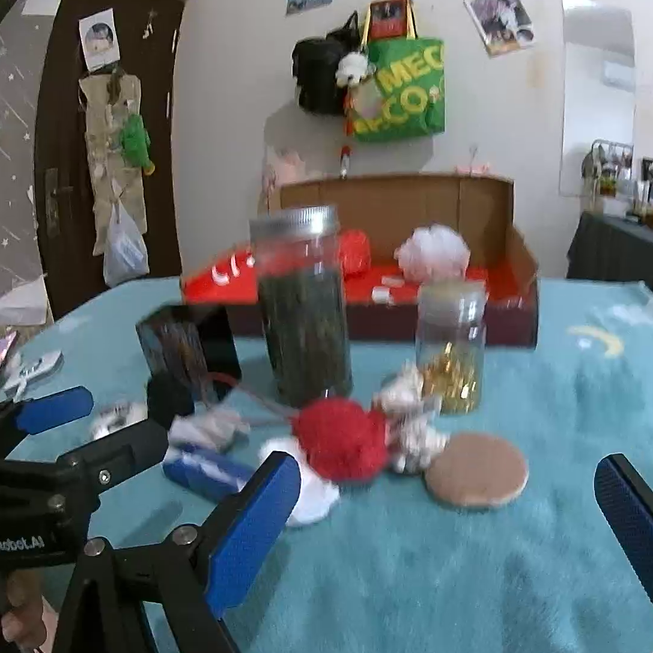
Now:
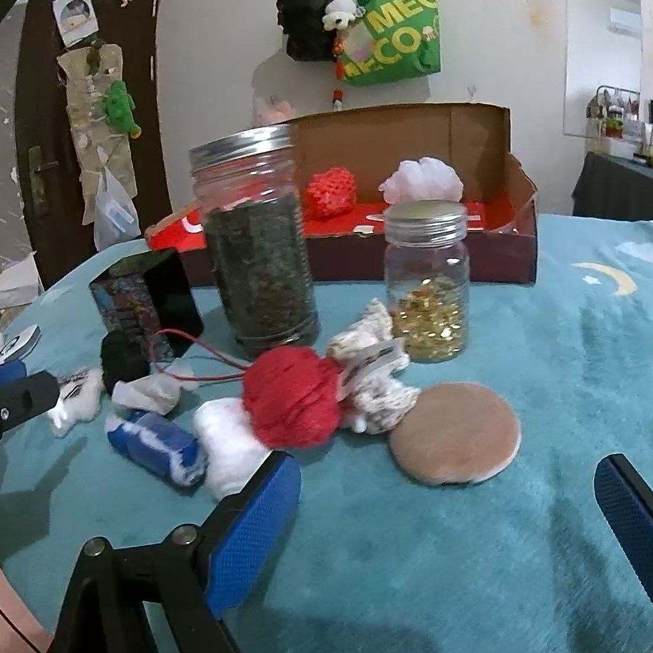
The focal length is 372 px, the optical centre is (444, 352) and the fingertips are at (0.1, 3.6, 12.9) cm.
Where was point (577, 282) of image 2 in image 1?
[572, 347]
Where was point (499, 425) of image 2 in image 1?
[511, 464]
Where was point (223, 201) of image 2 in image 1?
[279, 270]
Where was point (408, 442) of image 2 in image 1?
[440, 477]
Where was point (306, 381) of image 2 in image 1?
[358, 428]
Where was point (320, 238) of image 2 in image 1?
[356, 306]
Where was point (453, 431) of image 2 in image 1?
[475, 468]
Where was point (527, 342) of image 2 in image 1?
[529, 399]
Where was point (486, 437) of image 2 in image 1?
[501, 473]
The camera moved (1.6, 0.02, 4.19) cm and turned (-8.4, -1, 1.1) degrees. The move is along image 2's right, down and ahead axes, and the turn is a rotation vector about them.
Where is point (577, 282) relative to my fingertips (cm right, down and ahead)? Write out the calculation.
In image 1: (572, 347)
Lens distortion: small
Corrected for the turn = (572, 347) rotated by (8.4, 1, -1.1) degrees = (580, 289)
Shift in y = 289 - 282 = 7 px, too small to triangulate
Depth ≈ 28.1 cm
Right of the camera ≈ 10.6 cm
Down from the camera ≈ -5.6 cm
From the fingertips = (right, down, depth) - fingertips = (10.6, -5.6, 28.1) - (0.1, 3.6, 12.9) = (10.5, -9.2, 15.2) cm
If I closed now, would that point be between the fingertips? no
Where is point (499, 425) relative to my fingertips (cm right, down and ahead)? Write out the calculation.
In image 1: (511, 464)
Lens distortion: too large to triangulate
Depth ≈ 14.7 cm
Right of the camera = (x - centre x) × depth / focal length = (499 - 444) × 14.7 / 372 = 2.2 cm
Down from the camera = (y - centre y) × depth / focal length = (425 - 352) × 14.7 / 372 = 2.9 cm
From the fingertips = (right, down, depth) - fingertips = (2.2, 2.9, 14.7) - (0.1, 3.6, 12.9) = (2.1, -0.7, 1.8) cm
If I closed now, would that point be between the fingertips? no
